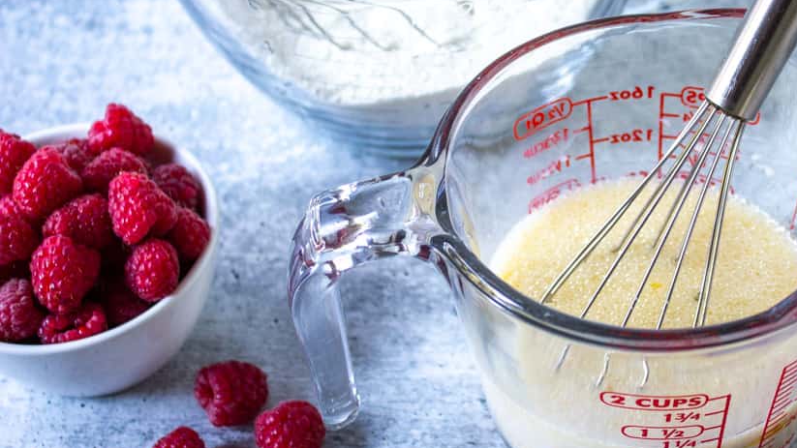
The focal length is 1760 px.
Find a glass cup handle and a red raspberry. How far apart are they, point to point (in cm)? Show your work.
Glass cup handle: at (342, 250), depth ≈ 47.1 cm
Red raspberry: at (63, 273), depth ≈ 51.2 cm
Offset in the image plane ≈ 8.7 cm
Depth offset = 51.2 − 47.1 = 4.1 cm
Total distance = √(offset in the image plane² + depth offset²) = √(8.7² + 4.1²) = 9.6 cm
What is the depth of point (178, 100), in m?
0.649
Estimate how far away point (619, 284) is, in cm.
51.9
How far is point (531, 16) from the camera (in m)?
0.580
